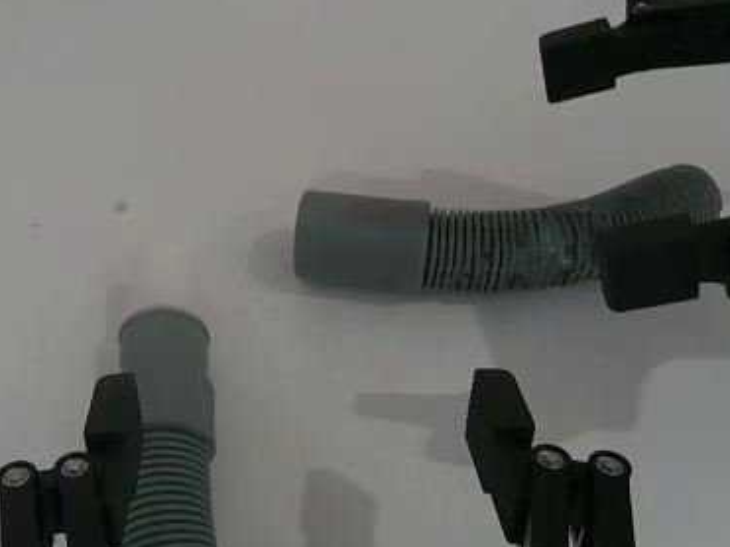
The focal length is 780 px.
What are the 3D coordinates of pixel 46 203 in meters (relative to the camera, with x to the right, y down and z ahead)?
(-0.111, -0.025, 0.261)

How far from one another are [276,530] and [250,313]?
2.84 inches

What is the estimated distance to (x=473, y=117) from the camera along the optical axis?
1.059 feet

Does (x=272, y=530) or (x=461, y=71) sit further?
(x=461, y=71)

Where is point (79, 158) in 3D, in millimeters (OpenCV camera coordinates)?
(-104, -42, 276)

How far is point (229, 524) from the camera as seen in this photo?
19.1cm

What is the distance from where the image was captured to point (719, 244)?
0.492 ft

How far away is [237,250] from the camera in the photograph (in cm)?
25.3

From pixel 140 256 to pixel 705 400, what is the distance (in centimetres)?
17.9

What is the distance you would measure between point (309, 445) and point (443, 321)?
0.062 metres

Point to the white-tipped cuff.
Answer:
(168,355)

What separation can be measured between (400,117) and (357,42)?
55 mm

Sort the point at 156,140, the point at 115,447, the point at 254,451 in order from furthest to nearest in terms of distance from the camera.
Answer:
1. the point at 156,140
2. the point at 254,451
3. the point at 115,447

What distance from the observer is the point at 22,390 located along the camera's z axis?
8.47 inches

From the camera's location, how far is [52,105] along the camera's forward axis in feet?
0.963

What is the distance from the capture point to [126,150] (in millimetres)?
279

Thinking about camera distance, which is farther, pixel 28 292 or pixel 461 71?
pixel 461 71

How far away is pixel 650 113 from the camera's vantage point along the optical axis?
0.339 m
